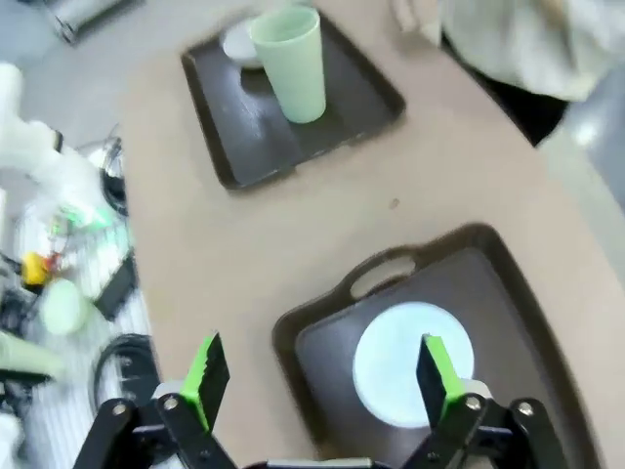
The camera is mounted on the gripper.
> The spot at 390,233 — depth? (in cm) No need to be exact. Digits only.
42
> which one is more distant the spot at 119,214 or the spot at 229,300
spot at 119,214
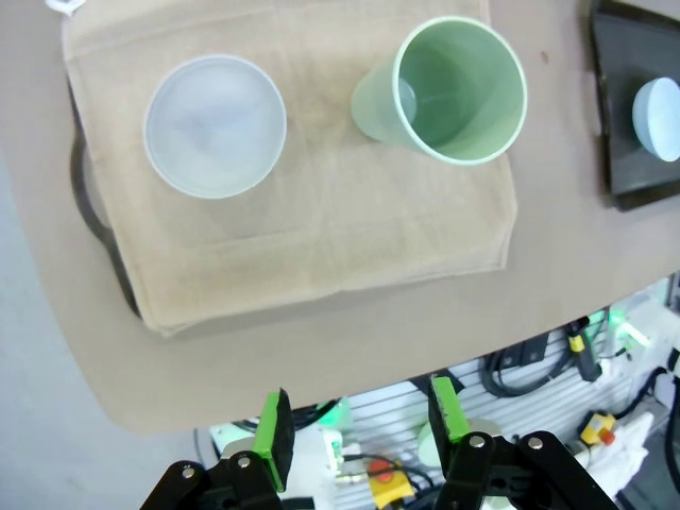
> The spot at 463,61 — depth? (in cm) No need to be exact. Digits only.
23
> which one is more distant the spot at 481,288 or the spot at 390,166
spot at 481,288
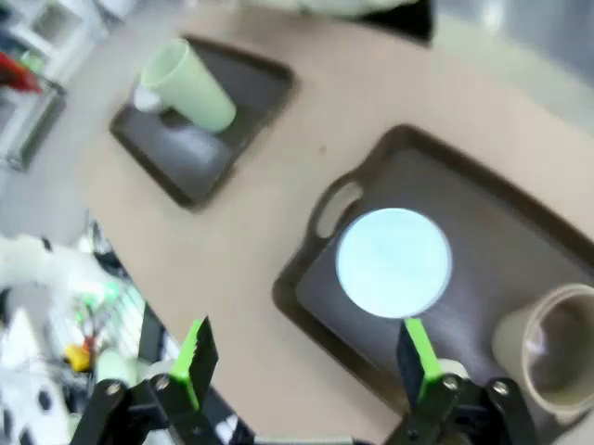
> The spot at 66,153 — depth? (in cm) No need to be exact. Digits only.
236
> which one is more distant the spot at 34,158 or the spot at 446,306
spot at 34,158
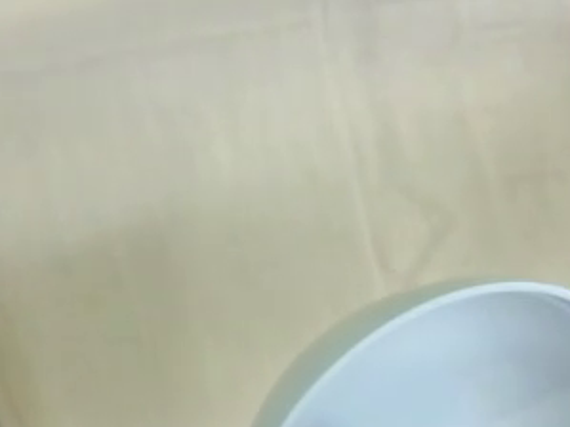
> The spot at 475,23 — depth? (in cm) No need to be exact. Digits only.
38
